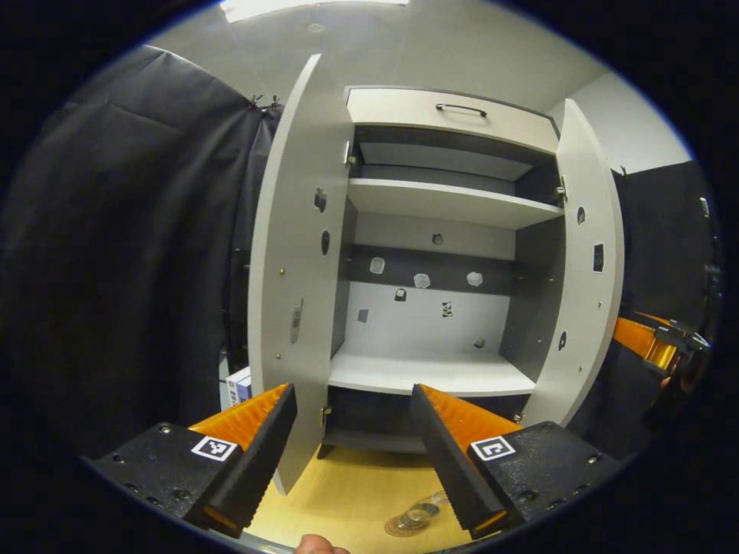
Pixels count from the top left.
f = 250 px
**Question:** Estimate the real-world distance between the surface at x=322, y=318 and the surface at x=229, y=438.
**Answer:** Approximately 12.0 inches.

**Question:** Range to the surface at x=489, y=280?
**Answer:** Roughly 25.8 inches.

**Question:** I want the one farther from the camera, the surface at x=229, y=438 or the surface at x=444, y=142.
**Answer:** The surface at x=444, y=142.

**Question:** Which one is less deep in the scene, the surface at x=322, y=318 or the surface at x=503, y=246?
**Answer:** The surface at x=322, y=318 sits closer.

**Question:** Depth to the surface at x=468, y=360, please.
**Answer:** Its depth is about 23.5 inches.

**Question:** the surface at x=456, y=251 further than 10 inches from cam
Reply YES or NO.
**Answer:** YES

